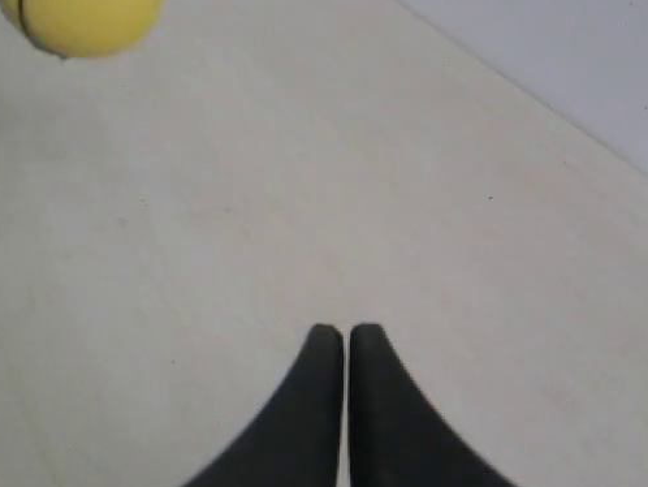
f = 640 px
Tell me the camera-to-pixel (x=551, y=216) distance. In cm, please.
Estimated at 43.7 cm.
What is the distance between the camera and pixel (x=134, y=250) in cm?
That's 38.5 cm.
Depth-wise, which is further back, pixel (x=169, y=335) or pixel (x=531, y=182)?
Looks like pixel (x=531, y=182).
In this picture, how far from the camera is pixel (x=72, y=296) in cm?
About 35.6 cm.
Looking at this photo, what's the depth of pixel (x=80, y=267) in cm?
37.1 cm from the camera.
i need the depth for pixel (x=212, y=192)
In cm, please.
Depth: 42.9 cm.
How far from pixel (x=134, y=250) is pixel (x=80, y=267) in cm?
approx 3.0 cm
